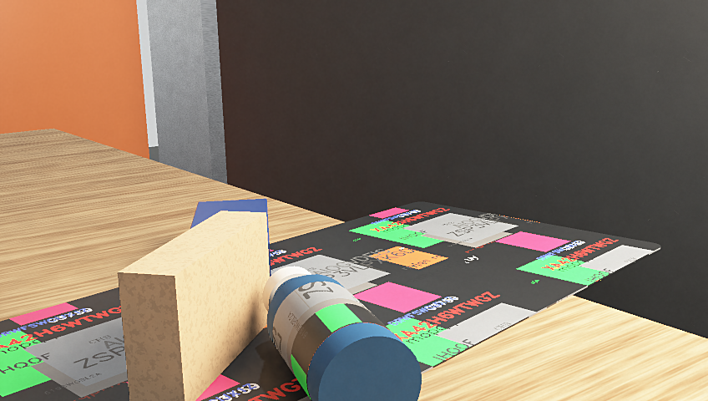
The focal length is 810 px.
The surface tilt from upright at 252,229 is 1°.
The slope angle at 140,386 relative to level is 90°.
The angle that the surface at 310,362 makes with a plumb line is 22°.
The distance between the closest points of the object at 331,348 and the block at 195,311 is 0.5 centimeters.
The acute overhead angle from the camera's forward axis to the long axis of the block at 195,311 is 15°.
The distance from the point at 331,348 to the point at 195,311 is 7.4 centimeters.
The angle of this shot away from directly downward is 77°.
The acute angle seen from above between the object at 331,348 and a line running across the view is 70°.
